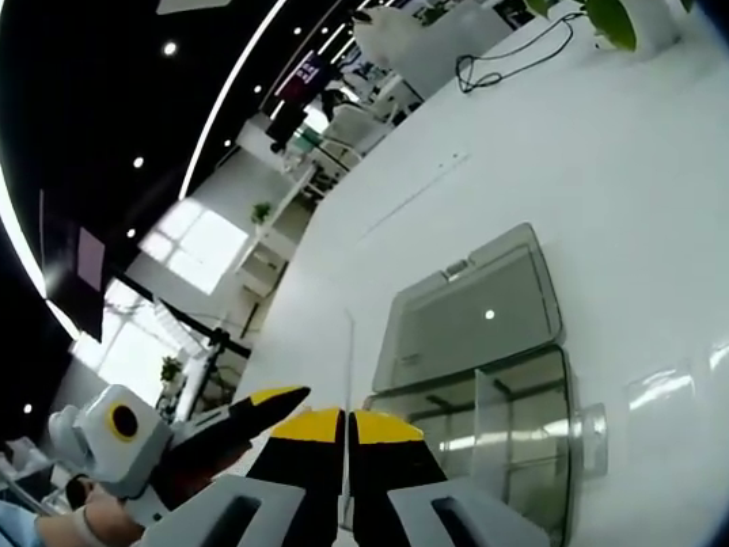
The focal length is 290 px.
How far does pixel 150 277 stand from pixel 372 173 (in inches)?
184.92

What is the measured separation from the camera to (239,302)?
468.7 centimetres

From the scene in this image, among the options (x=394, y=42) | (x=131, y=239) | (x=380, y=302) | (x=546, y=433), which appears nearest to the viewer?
(x=546, y=433)

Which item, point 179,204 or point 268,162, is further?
point 268,162

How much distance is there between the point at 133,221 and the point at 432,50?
194.48 inches

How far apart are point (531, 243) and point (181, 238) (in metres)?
5.48

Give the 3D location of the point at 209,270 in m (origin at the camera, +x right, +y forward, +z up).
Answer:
(-2.726, 4.564, 0.063)

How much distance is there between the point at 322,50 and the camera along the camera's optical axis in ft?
14.23

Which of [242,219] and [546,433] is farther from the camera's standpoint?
[242,219]

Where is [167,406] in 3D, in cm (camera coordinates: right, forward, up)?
(-194.9, 214.8, -132.5)

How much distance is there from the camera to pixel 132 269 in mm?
3669

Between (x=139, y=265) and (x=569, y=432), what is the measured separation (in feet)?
17.59

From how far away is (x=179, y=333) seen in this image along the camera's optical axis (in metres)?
0.76

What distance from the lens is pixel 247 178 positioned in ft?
18.36

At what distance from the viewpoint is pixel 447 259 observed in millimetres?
322

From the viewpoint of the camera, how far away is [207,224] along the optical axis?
4.83m

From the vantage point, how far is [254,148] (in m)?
5.17

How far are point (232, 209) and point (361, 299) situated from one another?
5.56 meters

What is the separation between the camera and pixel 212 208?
4.93m

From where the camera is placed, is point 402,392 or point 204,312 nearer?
point 402,392

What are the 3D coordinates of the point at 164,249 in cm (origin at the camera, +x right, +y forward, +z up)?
(-349.5, 417.4, 46.1)

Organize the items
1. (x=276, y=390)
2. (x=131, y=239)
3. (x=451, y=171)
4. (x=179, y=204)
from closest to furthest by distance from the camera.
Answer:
(x=276, y=390)
(x=451, y=171)
(x=131, y=239)
(x=179, y=204)

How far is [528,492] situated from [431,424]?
10.5cm
